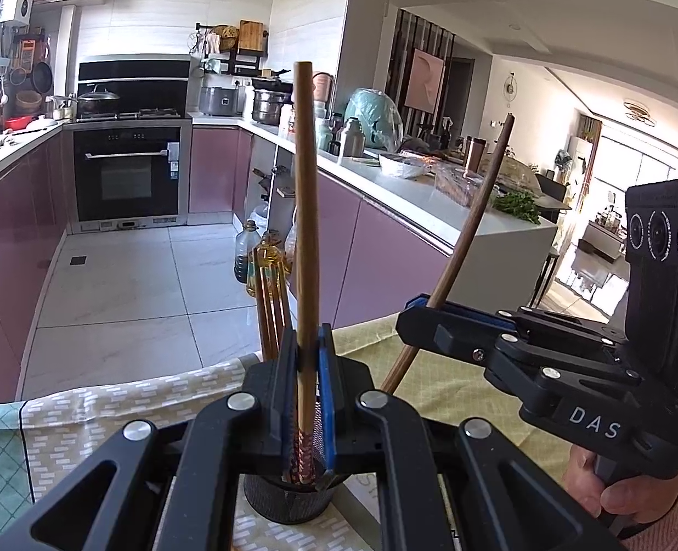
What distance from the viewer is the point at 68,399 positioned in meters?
0.247

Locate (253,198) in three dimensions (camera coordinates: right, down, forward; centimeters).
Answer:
(-52.1, -46.9, 199.2)

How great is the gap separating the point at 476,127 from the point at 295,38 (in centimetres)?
319.3

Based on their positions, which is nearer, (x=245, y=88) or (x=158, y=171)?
(x=158, y=171)

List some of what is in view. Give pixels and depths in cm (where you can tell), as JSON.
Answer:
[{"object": "dark mesh cup", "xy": [285, 501]}, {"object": "light brown chopstick", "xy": [305, 233], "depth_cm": 9.9}, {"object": "patterned cloth", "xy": [93, 420], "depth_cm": 24.4}]

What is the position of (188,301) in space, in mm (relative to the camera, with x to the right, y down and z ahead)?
(-745, 137, 1565)

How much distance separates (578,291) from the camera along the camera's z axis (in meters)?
3.614

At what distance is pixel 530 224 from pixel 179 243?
1.965 m

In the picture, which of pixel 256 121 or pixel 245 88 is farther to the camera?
pixel 245 88

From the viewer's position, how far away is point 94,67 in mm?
1581

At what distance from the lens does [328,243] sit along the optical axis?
4.183 ft

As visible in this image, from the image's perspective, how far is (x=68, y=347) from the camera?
106.8 cm

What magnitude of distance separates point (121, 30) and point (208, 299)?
7.010 feet

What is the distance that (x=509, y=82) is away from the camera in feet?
12.491

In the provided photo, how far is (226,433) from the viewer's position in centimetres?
6.6

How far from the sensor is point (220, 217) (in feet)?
7.703

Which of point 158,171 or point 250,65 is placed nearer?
point 158,171

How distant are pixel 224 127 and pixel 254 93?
330 mm
